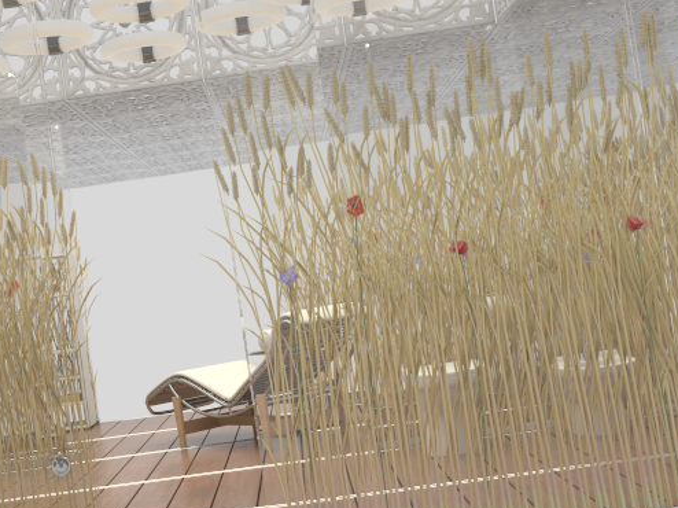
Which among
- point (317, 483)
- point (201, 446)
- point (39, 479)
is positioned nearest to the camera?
point (317, 483)

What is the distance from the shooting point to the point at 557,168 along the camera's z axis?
4207mm

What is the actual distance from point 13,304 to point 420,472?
2169 mm

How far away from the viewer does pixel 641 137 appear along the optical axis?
4220 millimetres

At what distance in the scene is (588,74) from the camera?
166 inches

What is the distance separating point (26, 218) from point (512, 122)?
232 cm

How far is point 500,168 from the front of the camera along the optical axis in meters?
4.20

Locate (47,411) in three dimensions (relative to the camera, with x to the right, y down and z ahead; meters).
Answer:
(-1.30, 0.70, 5.36)

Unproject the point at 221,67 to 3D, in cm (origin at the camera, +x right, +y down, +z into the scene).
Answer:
(-40, -64, 417)

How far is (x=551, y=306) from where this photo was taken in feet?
13.8

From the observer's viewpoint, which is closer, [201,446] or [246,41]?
[246,41]

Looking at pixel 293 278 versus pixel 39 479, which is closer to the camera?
pixel 293 278

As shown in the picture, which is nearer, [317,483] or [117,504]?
[317,483]

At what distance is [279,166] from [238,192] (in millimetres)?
167

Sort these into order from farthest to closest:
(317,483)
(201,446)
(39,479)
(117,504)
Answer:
(201,446), (117,504), (39,479), (317,483)

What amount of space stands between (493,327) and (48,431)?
87.7 inches

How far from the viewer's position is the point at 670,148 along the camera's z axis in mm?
4224

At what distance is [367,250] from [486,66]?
748 mm

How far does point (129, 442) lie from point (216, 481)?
242cm

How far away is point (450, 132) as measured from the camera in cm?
420

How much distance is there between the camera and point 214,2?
417cm

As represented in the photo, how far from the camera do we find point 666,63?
13.9 ft

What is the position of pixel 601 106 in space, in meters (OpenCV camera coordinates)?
(0.89, -0.50, 4.22)
